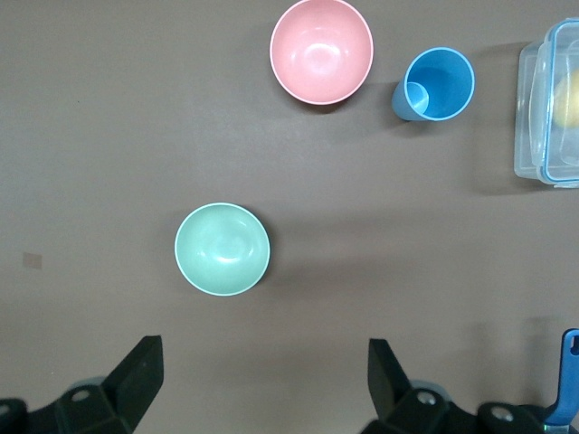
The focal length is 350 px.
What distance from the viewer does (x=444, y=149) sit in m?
0.525

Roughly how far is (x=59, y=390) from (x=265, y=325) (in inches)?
14.53

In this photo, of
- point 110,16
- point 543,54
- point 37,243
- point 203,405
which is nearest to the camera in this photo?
point 543,54

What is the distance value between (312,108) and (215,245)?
0.254 metres

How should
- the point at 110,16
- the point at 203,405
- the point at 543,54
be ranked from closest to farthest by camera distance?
the point at 543,54
the point at 110,16
the point at 203,405

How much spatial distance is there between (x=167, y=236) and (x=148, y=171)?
10.4cm

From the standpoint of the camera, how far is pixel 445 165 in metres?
0.528

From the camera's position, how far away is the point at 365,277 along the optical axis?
55.4 centimetres

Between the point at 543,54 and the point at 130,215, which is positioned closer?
the point at 543,54

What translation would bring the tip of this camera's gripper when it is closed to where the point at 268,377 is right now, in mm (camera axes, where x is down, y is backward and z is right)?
(206, -417, -29)

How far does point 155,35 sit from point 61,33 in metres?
0.137

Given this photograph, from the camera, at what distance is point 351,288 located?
55.8 cm

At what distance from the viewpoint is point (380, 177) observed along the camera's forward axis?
0.532 metres

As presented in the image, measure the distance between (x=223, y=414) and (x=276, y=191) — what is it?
391 mm

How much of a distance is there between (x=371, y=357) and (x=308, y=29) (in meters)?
0.461

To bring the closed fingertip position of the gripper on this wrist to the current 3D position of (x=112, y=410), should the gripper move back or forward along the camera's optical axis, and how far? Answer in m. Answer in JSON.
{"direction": "back", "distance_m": 0.059}

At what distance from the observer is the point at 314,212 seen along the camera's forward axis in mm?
541

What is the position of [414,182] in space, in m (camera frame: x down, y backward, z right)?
(-0.055, -0.532, 0.187)

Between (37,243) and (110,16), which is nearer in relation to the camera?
(110,16)

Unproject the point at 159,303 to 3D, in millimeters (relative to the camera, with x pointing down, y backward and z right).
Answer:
(137, -564, -214)

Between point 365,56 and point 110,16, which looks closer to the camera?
point 365,56

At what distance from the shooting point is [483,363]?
575mm

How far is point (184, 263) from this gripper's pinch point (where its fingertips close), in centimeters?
37.4

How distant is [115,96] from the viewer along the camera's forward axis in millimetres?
516

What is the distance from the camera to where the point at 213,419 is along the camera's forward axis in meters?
0.593

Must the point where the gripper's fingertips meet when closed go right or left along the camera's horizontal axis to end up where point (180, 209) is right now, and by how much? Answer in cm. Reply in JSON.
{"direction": "left", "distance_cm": 16.2}

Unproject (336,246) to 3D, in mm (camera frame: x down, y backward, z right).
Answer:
(44, -548, 70)
